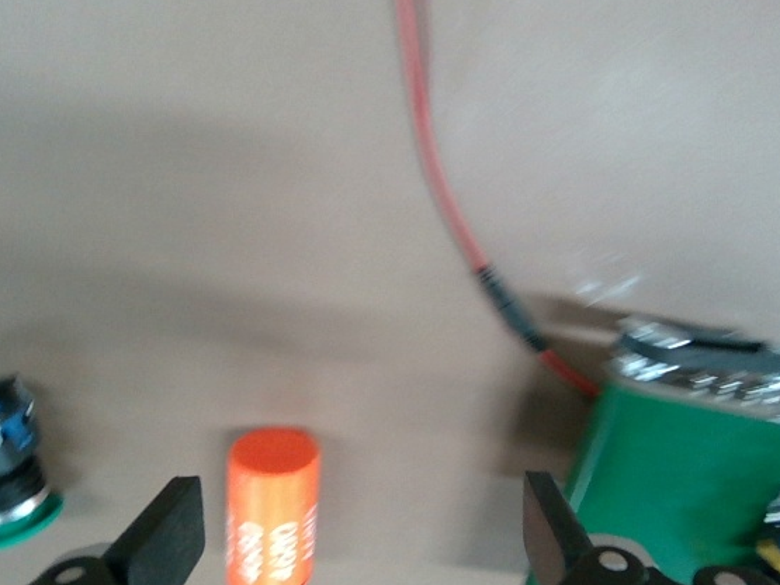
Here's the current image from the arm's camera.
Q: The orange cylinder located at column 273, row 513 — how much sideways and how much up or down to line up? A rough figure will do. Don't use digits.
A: five centimetres to the left, six centimetres down
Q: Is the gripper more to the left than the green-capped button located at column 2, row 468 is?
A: nope
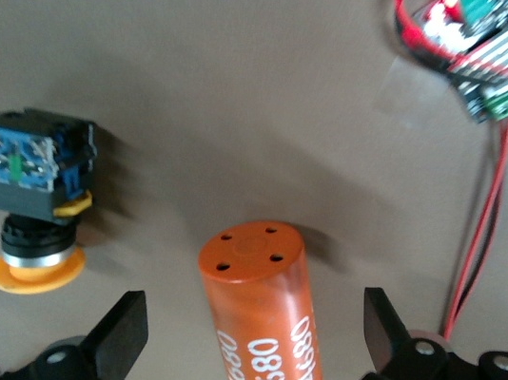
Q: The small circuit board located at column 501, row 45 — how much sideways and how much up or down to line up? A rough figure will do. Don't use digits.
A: nine centimetres to the right, ten centimetres up
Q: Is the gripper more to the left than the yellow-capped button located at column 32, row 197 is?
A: nope
